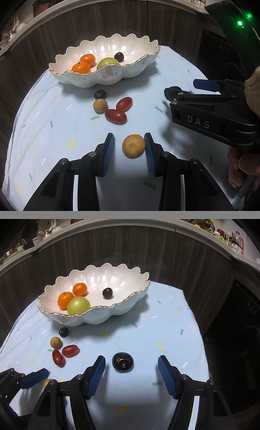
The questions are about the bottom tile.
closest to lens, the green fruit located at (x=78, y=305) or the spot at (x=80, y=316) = spot at (x=80, y=316)
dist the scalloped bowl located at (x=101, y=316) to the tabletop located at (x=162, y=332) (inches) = 4.4
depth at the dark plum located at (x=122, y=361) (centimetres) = 12.3
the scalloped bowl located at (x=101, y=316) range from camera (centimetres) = 14.0
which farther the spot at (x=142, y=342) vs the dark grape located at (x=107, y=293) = dark grape located at (x=107, y=293)
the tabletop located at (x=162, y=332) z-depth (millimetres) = 181
